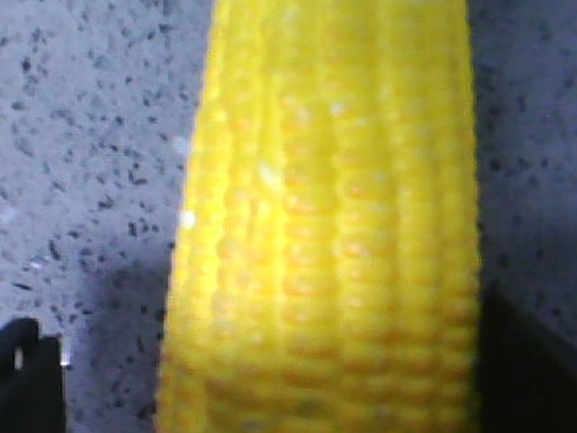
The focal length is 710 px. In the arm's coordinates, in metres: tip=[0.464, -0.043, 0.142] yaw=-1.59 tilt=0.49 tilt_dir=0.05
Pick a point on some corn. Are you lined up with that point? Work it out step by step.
Corn: at (317, 403)
Where the gripper would land: (268, 365)
Offset right in the image ≈ 0.007 m
Offset up in the image ≈ -0.002 m
Image right, in the arm's axes = (cos(yaw), sin(yaw)) = (cos(-1.59), sin(-1.59)) = (-0.019, -1.000)
Image up, in the arm's axes = (-sin(yaw), cos(yaw)) = (1.000, -0.019)
Move = offset right · image right + offset up · image up = 0.007 · (-0.019, -1.000) + (-0.002) · (1.000, -0.019) = (-0.002, -0.007) m
Target = tip + move = (0.464, -0.043) + (-0.002, -0.007) = (0.462, -0.050) m
Length of the move = √((-0.002)² + (-0.007)²) = 0.007 m
Lined up (within 0.02 m)? 0.007 < 0.02, so yes
